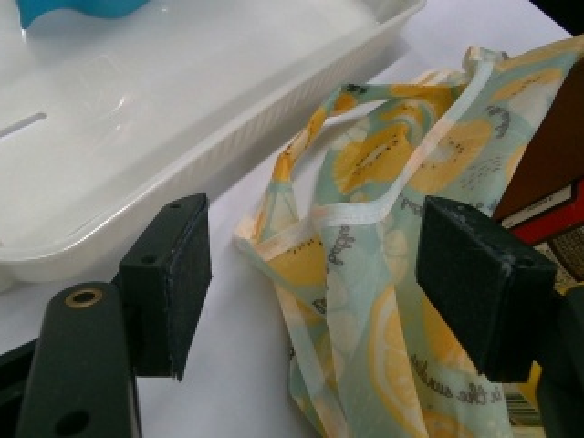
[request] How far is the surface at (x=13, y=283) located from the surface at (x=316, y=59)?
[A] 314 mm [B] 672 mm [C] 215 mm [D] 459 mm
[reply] [C]
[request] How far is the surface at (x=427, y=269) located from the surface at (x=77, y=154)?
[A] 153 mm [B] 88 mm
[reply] [A]
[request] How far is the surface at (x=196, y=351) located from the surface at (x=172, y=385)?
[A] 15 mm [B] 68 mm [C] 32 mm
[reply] [A]
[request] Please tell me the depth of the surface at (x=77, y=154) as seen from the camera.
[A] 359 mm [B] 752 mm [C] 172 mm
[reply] [C]
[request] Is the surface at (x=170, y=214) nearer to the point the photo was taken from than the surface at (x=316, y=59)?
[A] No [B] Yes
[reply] [B]
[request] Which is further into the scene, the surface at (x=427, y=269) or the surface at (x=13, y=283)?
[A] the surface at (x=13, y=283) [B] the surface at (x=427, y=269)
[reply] [A]
